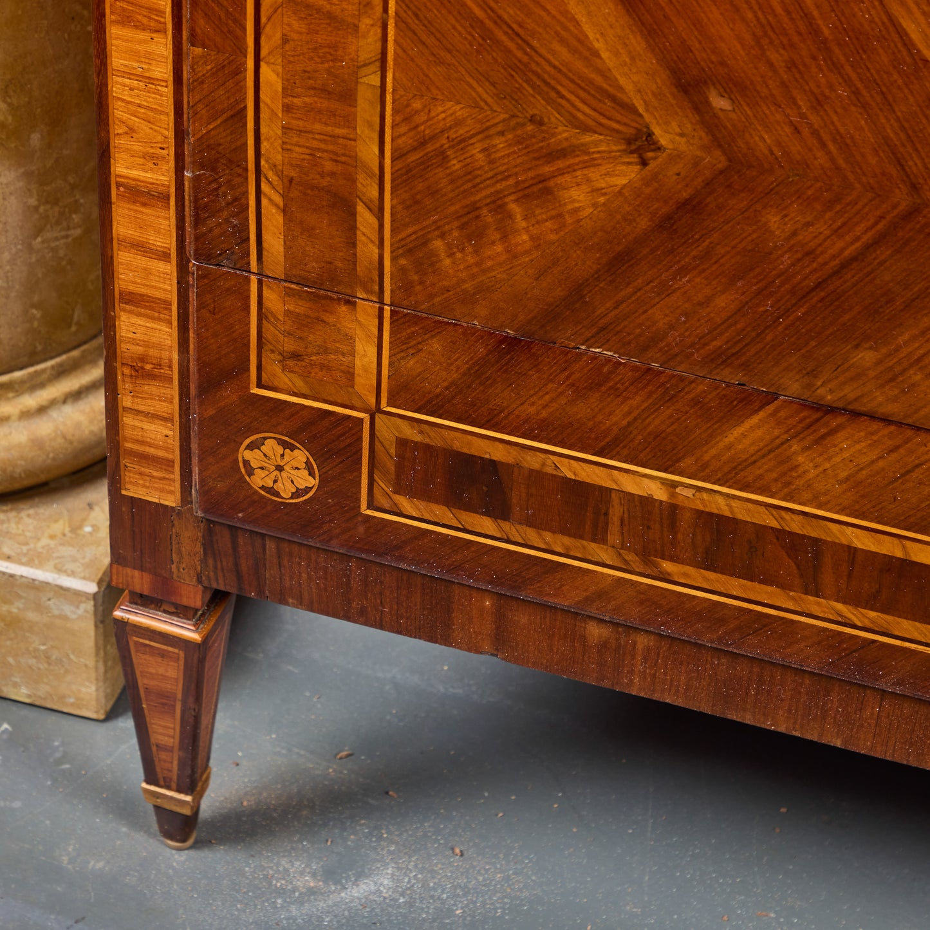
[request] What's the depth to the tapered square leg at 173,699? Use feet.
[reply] Approx. 4 feet
